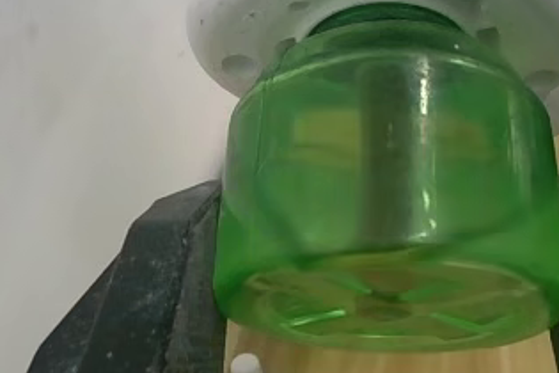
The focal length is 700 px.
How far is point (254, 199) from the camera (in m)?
0.074
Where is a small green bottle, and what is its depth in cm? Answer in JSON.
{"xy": [391, 210], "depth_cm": 6.7}
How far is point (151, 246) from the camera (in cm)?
7.4
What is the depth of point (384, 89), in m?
0.072
